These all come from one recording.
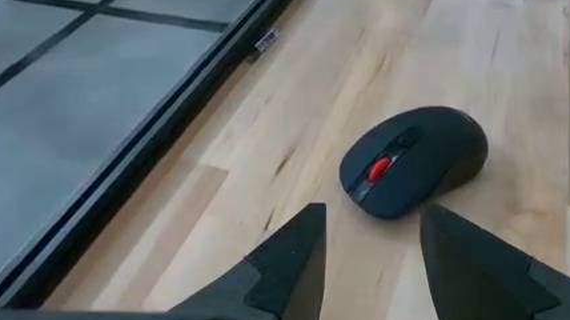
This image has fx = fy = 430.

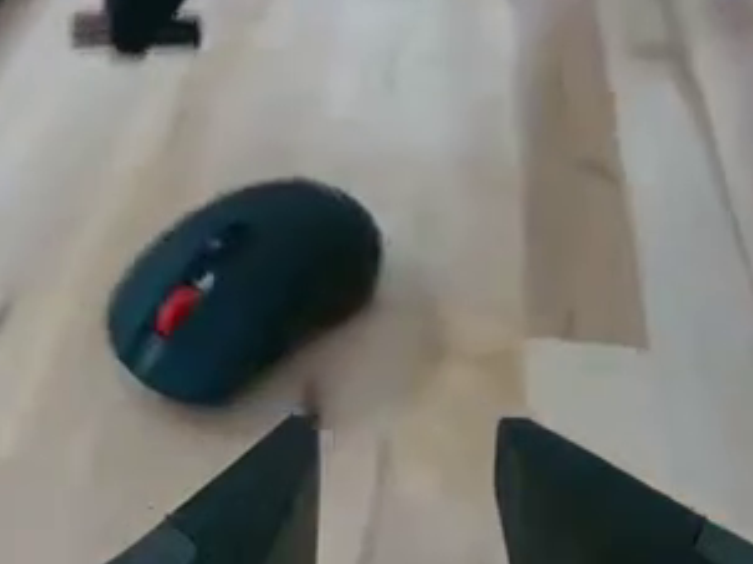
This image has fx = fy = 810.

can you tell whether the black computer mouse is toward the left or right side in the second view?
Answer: Left
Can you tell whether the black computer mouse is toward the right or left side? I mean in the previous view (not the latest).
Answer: Right
